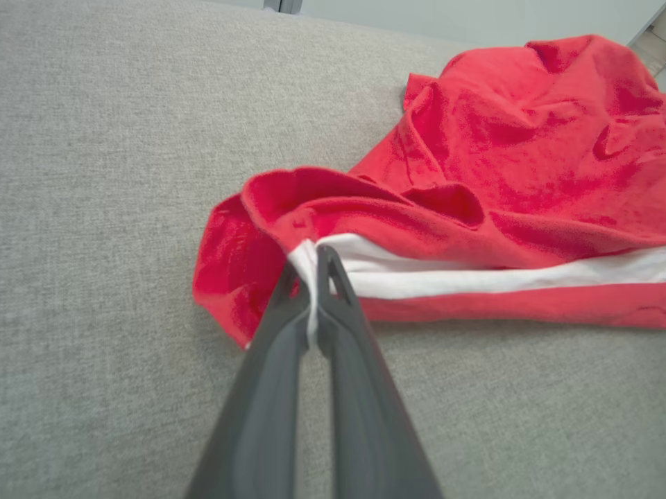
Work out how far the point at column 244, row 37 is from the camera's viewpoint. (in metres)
Roughly 0.249 metres
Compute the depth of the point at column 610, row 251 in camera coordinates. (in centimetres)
Roughly 17.0 centimetres
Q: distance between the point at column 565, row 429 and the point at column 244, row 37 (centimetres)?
Roughly 31.2 centimetres
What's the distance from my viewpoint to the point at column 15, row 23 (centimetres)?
Roughly 17.9 centimetres
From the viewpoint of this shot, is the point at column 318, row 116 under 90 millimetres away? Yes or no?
No
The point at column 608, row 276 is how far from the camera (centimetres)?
Roughly 17.4 centimetres
